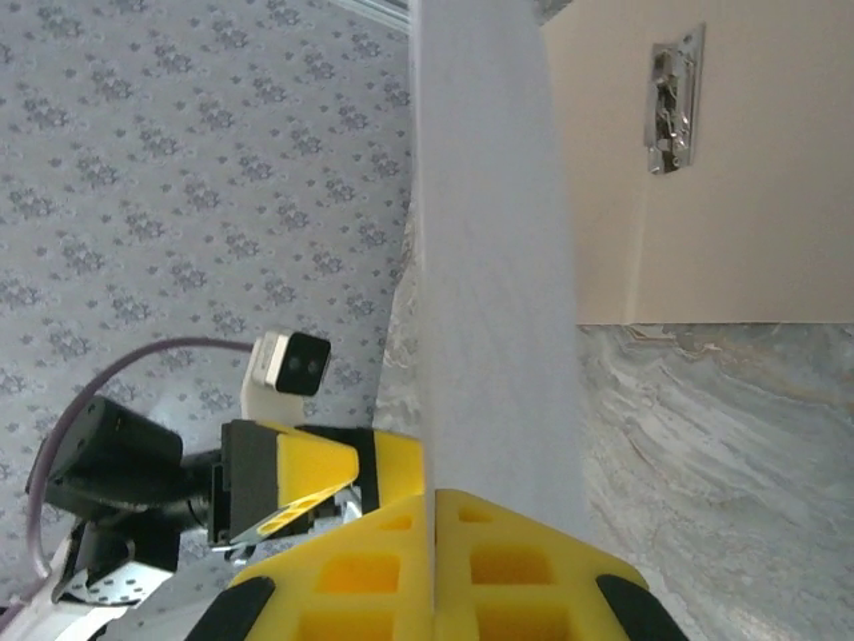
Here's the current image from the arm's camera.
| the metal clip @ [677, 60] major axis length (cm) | 9.6 |
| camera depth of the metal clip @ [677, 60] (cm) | 36.5 |
